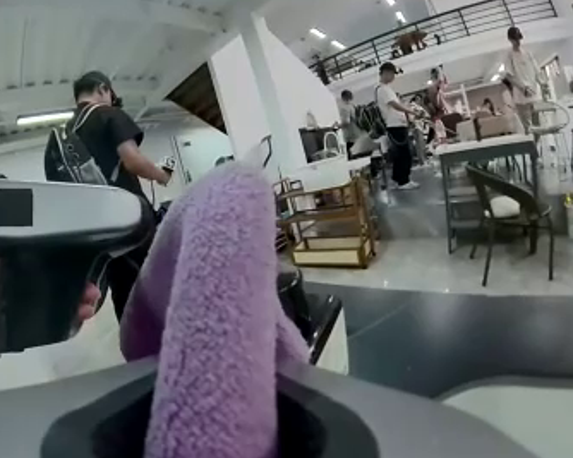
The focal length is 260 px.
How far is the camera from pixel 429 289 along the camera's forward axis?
160.5 centimetres

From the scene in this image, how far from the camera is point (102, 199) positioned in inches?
3.85

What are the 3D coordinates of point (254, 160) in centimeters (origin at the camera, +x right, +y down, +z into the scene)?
(-42.1, -96.3, 356.1)

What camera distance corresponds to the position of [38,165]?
10.339 ft

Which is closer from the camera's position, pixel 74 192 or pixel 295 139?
pixel 74 192

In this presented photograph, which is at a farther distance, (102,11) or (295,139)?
(295,139)

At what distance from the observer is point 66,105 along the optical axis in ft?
8.907

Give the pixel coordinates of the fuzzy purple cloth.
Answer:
(211,369)

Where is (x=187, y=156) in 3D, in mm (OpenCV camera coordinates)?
(-2021, -1539, 5049)

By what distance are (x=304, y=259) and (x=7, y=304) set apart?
229.9cm

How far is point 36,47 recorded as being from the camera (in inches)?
60.04

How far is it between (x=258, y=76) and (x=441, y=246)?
2.406m

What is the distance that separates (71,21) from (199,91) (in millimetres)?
2610

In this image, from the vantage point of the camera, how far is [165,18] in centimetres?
201.1

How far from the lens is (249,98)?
11.522ft

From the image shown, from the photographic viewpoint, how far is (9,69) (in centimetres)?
152.1

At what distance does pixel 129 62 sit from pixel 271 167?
249.3cm

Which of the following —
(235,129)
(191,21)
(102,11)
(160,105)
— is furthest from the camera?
(160,105)
